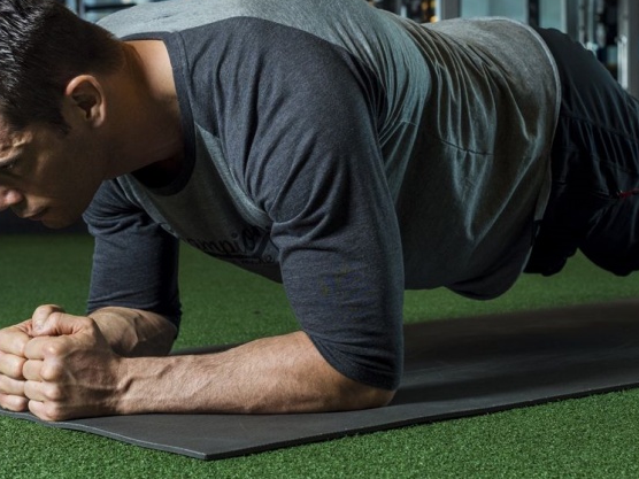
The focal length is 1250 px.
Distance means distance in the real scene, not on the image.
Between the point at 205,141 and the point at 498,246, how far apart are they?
19.2 inches

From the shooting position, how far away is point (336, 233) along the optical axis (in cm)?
116

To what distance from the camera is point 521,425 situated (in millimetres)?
1240

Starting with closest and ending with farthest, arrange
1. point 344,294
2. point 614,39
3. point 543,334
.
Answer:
1. point 344,294
2. point 543,334
3. point 614,39

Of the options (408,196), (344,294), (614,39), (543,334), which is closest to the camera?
(344,294)

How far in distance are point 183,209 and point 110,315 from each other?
0.69 feet

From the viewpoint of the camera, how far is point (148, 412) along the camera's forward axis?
127 centimetres

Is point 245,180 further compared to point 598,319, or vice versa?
point 598,319

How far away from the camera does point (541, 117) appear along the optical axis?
1.53 m

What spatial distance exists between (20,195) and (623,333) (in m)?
1.00

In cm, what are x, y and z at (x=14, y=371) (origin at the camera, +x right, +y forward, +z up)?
(-31, 128, -13)

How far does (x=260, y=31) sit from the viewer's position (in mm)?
1218

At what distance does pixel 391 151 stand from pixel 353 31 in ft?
0.44

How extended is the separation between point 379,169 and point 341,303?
0.13m

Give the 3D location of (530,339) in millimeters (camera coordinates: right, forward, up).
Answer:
(308, 1809, -146)

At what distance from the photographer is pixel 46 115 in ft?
3.80

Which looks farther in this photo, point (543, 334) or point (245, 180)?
point (543, 334)

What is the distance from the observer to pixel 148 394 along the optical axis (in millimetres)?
1263

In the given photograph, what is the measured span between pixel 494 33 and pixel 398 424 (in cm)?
62

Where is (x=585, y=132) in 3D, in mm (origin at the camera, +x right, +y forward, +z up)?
(341, 1583, 137)

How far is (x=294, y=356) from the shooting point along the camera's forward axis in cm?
123

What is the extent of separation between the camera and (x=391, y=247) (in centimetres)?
118

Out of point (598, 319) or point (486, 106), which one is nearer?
point (486, 106)
